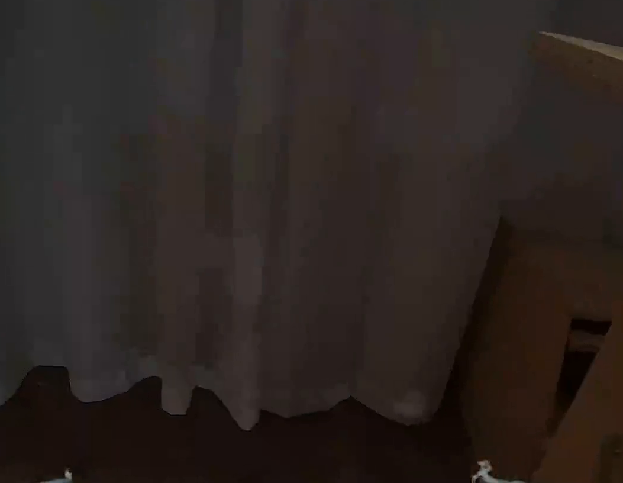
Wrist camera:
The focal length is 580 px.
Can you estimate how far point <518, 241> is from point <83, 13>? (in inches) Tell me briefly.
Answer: Looks like 31.0in.
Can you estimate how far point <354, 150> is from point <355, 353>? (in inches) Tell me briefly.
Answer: Looks like 15.9in.
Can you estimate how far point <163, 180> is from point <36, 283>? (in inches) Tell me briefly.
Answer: Looks like 12.5in.
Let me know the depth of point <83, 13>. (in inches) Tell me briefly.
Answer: Roughly 31.2in from the viewpoint.
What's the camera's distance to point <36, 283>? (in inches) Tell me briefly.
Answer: Roughly 38.6in from the viewpoint.
